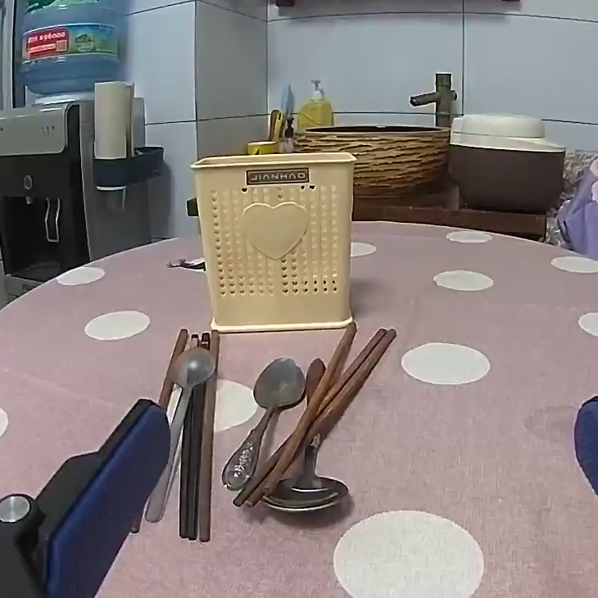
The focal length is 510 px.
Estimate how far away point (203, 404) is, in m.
0.331
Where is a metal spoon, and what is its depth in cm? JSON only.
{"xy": [280, 386], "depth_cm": 34.1}
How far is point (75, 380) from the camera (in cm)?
35.4
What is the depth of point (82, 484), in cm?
7.0
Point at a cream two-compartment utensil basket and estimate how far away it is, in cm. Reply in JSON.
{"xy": [276, 215], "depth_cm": 42.6}
